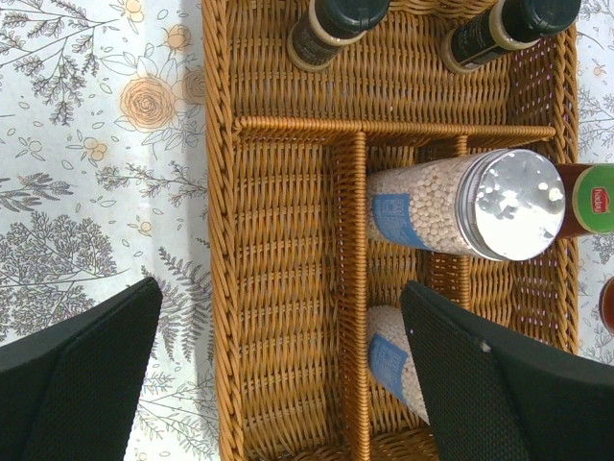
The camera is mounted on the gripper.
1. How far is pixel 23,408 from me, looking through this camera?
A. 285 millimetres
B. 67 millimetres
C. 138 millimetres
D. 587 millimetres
B.
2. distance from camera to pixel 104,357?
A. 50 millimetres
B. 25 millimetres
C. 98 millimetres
C.
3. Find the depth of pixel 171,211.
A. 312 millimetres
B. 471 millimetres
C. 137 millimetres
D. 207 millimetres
A.
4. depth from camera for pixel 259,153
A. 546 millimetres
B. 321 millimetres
B.
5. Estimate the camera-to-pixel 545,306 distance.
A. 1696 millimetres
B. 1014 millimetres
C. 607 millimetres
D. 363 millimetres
D.
